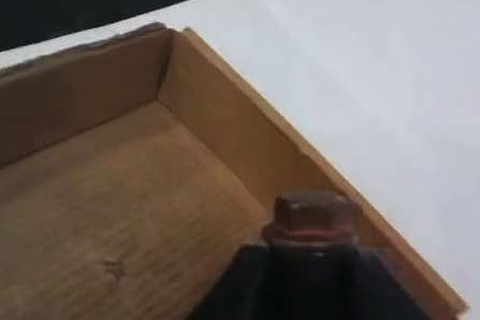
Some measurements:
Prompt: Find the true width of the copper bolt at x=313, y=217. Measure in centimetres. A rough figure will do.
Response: 2 cm.

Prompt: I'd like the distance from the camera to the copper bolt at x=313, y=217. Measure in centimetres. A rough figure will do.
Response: 11 cm.

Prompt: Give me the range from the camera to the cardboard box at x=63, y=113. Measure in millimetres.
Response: 200 mm.

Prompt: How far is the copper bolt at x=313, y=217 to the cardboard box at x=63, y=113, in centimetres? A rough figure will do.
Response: 13 cm.

